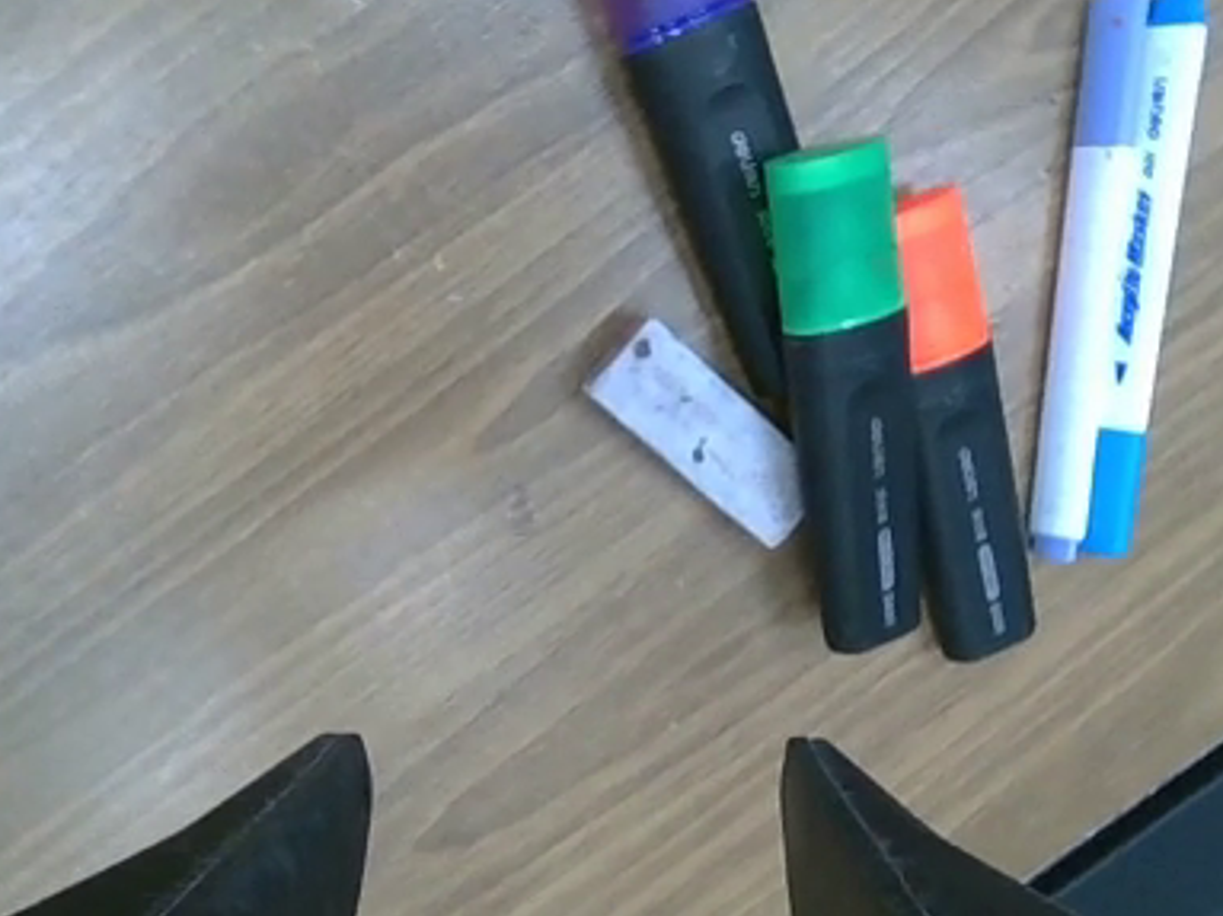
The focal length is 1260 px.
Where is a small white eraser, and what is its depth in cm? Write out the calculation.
Location: (656, 384)
Opposite edges: (620, 356), (799, 514)
Size in the image = √((799 - 620)² + (514 - 356)²) = 239 px
Actual size ≈ 5.2 cm
Depth = focal length × actual size / size in the image = 1260 × 5.2 / 239 = 27.4 cm
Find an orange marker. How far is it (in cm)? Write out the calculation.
Location: (975, 544)
Opposite edges: (927, 193), (987, 656)
Size in the image = √((987 - 927)² + (656 - 193)²) = 467 px
Actual size ≈ 10.5 cm
Depth = focal length × actual size / size in the image = 1260 × 10.5 / 467 = 28.3 cm
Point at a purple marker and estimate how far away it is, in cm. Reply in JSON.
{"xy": [1103, 193], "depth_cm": 26.7}
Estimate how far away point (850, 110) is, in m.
0.26
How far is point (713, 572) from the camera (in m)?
0.28
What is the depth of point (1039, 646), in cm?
31.0
